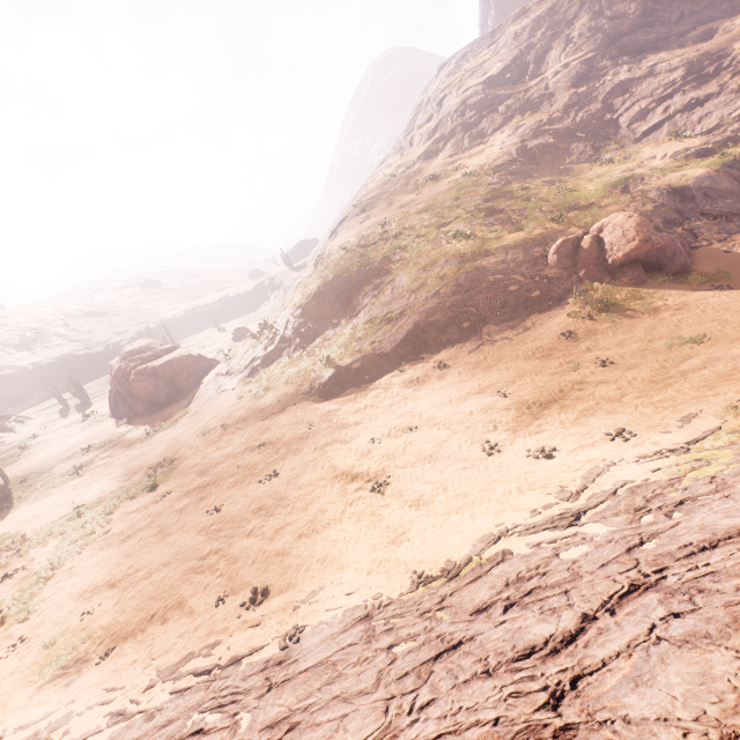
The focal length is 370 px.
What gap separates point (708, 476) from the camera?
20.9 ft

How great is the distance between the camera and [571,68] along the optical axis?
34.8 metres

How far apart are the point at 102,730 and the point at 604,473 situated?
35.5ft

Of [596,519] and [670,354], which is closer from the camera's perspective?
[596,519]

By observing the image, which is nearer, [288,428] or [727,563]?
[727,563]

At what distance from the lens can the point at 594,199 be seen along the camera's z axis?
22.2m

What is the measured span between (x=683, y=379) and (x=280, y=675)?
41.6 ft

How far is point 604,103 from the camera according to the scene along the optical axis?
101ft

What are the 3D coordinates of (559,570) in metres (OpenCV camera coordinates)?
(2.83, 3.01, 5.54)

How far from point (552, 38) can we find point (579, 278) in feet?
126

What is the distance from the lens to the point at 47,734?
7074mm

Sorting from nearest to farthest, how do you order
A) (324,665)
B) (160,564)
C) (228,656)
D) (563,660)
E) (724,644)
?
1. (724,644)
2. (563,660)
3. (324,665)
4. (228,656)
5. (160,564)

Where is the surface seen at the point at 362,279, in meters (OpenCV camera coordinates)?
(-0.47, -5.73, 23.36)

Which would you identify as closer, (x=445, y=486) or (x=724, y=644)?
(x=724, y=644)

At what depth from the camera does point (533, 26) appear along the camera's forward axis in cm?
4238

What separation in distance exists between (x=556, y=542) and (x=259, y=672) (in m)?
5.60

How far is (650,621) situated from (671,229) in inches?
876

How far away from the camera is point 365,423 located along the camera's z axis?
1538 cm

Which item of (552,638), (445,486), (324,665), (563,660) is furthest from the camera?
(445,486)

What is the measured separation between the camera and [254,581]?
9.77 metres

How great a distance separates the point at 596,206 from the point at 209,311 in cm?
6602

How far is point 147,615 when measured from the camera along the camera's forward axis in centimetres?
1002

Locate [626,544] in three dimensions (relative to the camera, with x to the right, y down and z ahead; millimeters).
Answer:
(3769, 2561, 5445)
